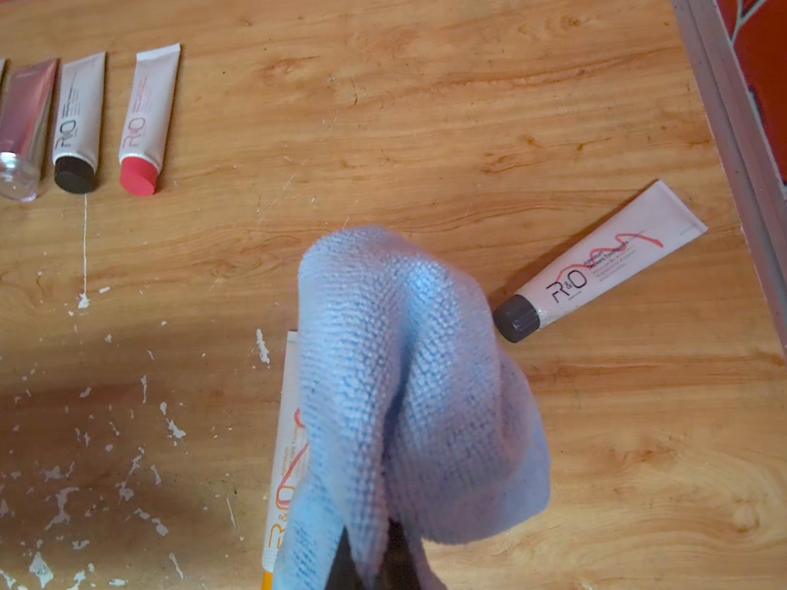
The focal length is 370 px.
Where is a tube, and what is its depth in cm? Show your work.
Location: (657, 225)
Endpoints: (576, 244), (610, 288)
Size in pixels = √((610 - 576)² + (288 - 244)²) = 56 px
Real size ≈ 3.8 cm
Distance from the camera = focal length × real size / size in pixels = 370 × 3.8 / 56 = 25.1 cm
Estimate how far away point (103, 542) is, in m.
0.274
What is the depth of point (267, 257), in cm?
31.6
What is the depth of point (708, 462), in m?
0.245
